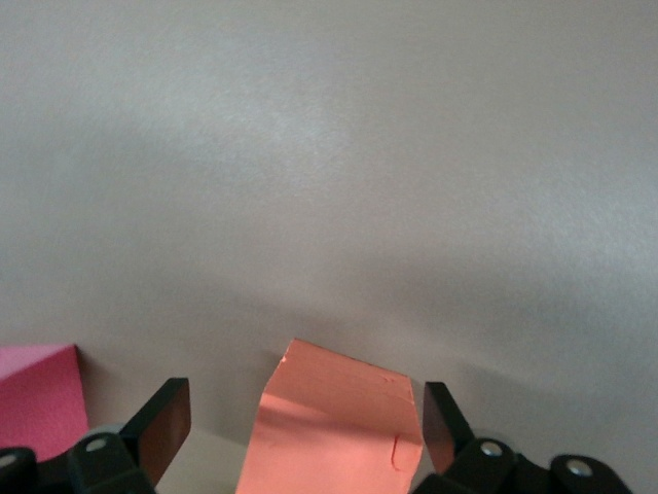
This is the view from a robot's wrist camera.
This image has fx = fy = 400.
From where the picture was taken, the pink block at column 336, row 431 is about 139 millimeters away.
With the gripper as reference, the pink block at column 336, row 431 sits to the right.
